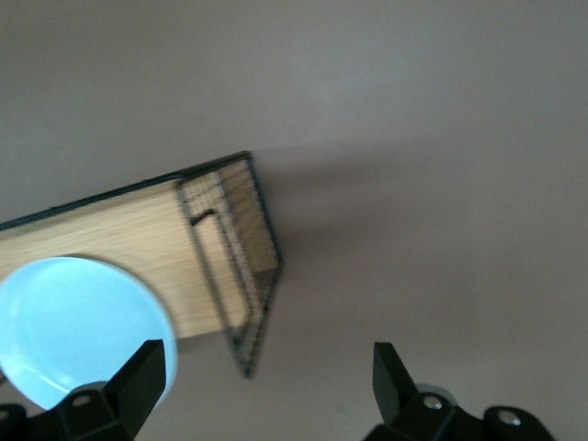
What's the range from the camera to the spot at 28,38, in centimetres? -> 44.1 centimetres
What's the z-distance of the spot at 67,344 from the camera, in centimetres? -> 36.7 centimetres
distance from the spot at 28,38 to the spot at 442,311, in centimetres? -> 65.3 centimetres
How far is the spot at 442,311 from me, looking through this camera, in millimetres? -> 504 millimetres
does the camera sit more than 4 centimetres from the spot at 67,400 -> Yes
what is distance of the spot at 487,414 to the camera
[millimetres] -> 99 millimetres
